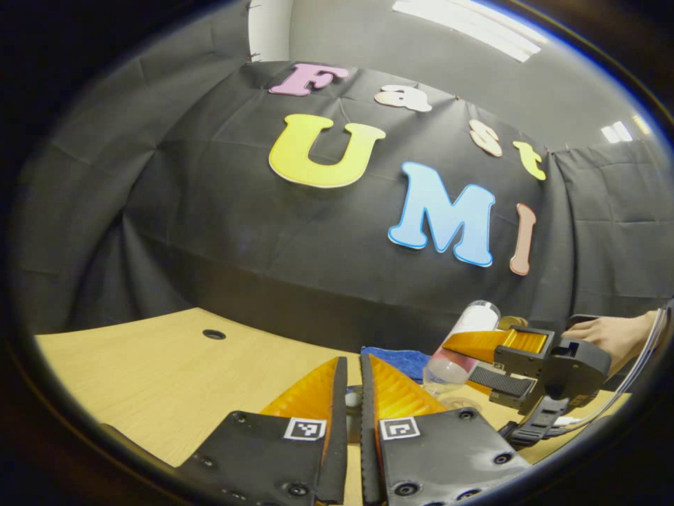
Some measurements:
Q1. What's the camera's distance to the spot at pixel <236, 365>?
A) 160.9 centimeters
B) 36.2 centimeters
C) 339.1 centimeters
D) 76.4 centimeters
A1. B)

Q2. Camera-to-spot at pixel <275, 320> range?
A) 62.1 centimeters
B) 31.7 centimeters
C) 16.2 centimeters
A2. A)

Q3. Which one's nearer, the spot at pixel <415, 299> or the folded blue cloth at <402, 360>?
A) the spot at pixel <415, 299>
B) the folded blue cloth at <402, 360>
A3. B)

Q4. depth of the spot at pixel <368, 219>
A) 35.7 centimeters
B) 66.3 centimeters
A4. B)

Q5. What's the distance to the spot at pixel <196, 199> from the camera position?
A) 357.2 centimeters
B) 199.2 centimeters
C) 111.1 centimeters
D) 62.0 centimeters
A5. D)

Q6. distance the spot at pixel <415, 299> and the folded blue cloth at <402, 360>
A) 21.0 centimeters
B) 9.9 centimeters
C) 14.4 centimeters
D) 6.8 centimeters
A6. A)

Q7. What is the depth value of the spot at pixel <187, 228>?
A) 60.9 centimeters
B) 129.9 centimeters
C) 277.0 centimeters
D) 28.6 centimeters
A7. A)

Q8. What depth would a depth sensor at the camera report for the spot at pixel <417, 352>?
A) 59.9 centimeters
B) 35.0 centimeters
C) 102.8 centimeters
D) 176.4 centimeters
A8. A)

